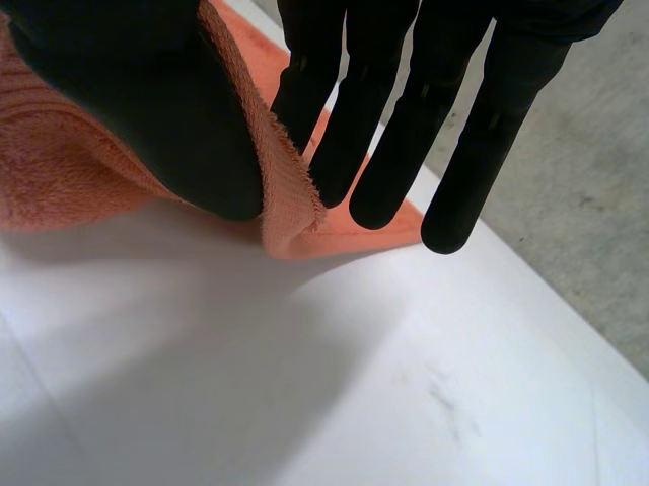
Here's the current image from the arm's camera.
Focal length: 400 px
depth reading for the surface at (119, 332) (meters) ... 0.143
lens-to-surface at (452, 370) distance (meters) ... 0.245
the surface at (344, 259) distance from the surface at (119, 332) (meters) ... 0.146
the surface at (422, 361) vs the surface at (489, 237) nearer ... surface at (422, 361)
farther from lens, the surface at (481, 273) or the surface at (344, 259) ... surface at (481, 273)
